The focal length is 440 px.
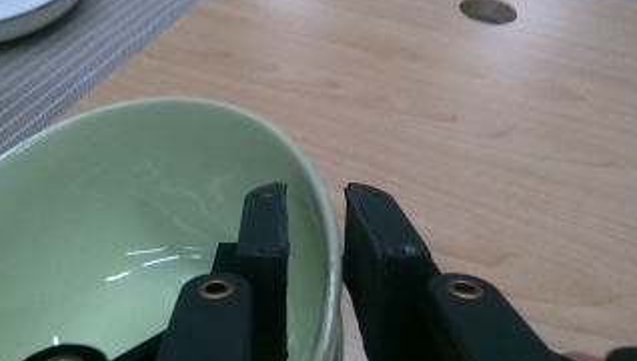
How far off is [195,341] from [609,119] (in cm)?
34.4

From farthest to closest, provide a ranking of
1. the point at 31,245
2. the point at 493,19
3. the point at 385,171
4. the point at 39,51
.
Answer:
1. the point at 493,19
2. the point at 39,51
3. the point at 385,171
4. the point at 31,245

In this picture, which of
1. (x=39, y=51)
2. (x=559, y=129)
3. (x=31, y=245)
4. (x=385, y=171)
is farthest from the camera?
(x=39, y=51)

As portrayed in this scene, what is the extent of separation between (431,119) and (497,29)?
14.3 centimetres

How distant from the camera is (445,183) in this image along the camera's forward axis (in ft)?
0.873

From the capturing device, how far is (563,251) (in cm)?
24.0

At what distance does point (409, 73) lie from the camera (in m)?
0.338

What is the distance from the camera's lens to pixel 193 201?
0.169 metres

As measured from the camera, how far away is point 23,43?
13.12 inches

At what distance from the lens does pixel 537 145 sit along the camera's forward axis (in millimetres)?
295

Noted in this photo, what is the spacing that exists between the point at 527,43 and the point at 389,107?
0.500 feet

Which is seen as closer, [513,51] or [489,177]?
[489,177]

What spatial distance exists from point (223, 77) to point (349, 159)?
0.119 metres

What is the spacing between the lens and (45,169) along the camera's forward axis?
0.492 ft

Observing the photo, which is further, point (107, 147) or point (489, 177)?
point (489, 177)

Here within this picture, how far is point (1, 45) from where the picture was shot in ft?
1.084

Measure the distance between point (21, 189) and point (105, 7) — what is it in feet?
0.963

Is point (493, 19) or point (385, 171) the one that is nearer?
point (385, 171)

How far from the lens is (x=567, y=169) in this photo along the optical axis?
282mm

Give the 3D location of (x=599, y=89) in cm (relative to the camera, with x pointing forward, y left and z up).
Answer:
(34.0, -20.5, 6.7)

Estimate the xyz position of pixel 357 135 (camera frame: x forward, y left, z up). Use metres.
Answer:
(0.289, -0.025, 0.029)

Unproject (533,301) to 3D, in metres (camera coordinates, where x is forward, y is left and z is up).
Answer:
(0.220, -0.104, -0.059)

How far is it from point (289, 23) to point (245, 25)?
1.49 inches
